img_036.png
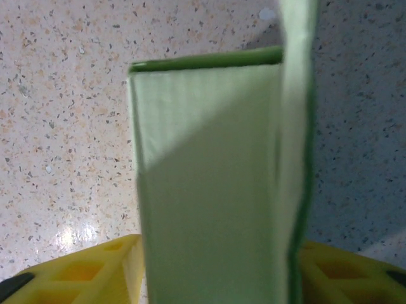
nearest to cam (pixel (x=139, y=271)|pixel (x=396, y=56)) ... pixel (x=139, y=271)
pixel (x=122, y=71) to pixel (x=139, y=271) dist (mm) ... 123
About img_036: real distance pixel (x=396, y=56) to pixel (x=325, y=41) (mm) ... 47
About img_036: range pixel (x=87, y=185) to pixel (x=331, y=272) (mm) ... 152
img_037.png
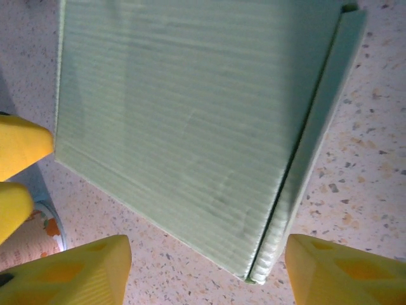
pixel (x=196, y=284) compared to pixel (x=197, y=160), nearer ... pixel (x=197, y=160)
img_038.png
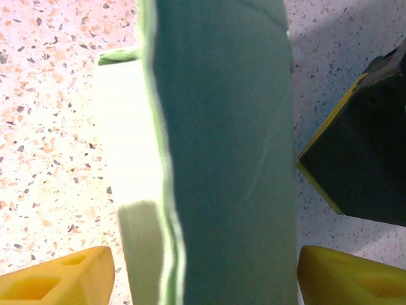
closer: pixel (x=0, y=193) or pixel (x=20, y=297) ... pixel (x=20, y=297)
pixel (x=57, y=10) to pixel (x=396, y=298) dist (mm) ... 149
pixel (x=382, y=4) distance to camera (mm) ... 209
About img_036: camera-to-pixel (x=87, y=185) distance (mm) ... 169
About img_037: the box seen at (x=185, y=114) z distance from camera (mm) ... 103
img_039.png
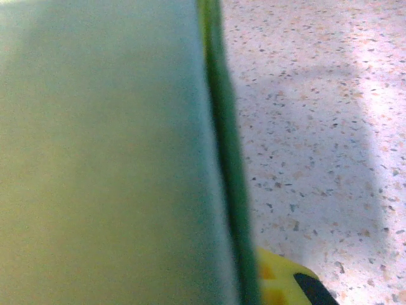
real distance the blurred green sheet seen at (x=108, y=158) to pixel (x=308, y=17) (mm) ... 183
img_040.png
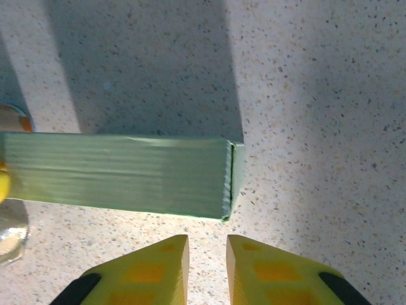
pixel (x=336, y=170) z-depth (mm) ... 209
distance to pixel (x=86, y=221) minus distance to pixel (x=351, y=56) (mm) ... 55
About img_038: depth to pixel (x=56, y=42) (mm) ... 119
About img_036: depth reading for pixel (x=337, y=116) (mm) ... 163
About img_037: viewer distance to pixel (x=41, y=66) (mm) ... 232
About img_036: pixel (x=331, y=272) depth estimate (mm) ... 71
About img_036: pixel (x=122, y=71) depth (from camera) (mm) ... 160
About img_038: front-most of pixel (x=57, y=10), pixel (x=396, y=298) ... pixel (x=396, y=298)
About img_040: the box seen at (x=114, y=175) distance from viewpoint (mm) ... 133
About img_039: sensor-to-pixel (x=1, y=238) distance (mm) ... 110
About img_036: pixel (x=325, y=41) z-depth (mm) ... 157
